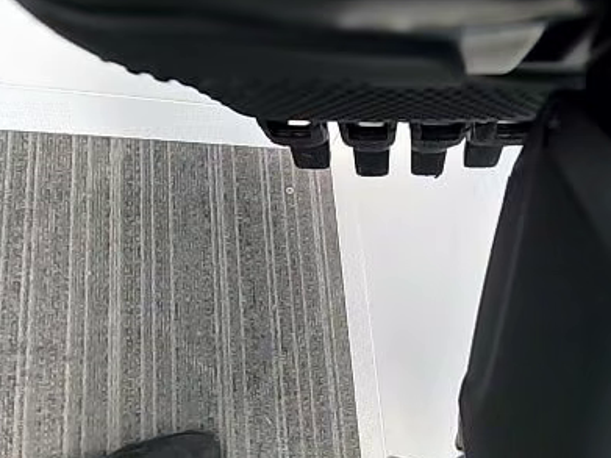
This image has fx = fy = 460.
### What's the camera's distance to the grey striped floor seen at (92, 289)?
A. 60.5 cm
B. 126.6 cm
A

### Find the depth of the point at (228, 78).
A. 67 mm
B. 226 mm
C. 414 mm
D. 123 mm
A

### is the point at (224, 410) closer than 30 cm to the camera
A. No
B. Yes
A

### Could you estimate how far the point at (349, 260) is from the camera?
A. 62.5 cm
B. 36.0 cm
A

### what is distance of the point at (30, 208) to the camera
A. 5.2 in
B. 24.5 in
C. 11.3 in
B

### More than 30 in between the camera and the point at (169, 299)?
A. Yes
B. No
B

